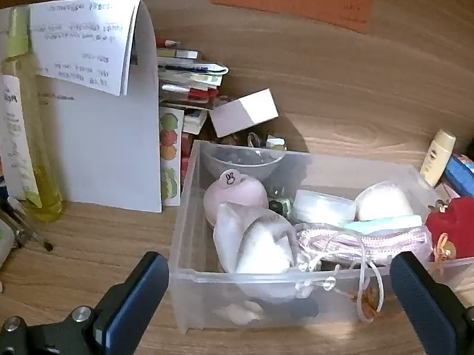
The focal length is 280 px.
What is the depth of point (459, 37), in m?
0.345
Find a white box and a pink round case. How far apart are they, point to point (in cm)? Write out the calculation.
White box: pixel (245, 113), depth ≈ 30.1 cm
Pink round case: pixel (236, 193), depth ≈ 24.9 cm
Difference in the image plane ≈ 8.4 cm
Depth difference = 30.1 - 24.9 = 5.2 cm
Total distance = √(difference in the image plane² + depth difference²) = √(8.4² + 5.2²) = 9.9 cm
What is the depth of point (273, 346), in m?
0.184
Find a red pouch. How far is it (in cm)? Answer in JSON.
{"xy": [463, 226], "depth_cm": 21.6}
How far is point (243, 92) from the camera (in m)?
0.360
